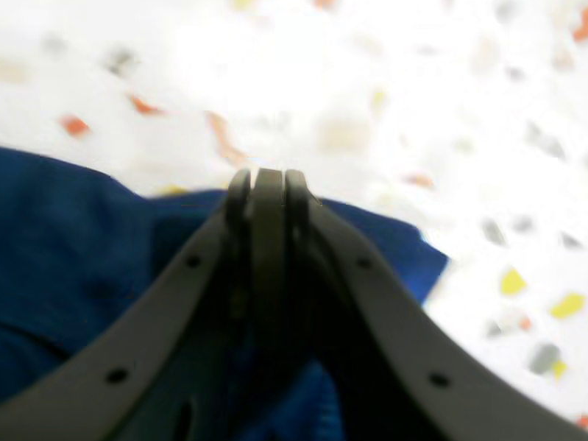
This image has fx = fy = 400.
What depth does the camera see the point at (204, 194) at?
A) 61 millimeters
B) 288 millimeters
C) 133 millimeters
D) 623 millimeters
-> C)
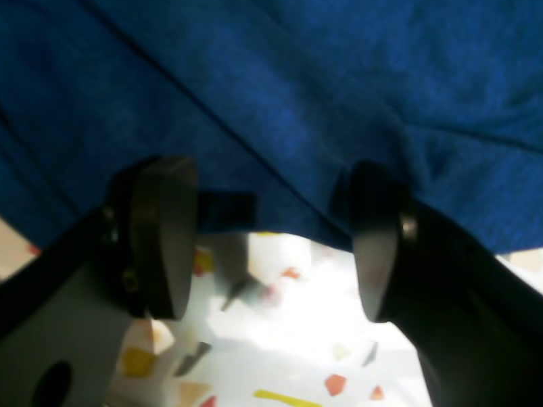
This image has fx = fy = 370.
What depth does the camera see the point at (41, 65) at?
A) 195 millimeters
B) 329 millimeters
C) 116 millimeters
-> C)
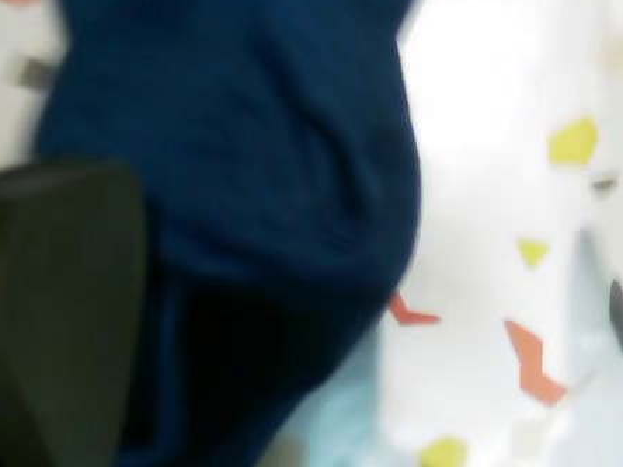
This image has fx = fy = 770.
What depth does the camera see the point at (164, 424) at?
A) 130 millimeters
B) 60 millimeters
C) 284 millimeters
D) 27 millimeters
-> A)
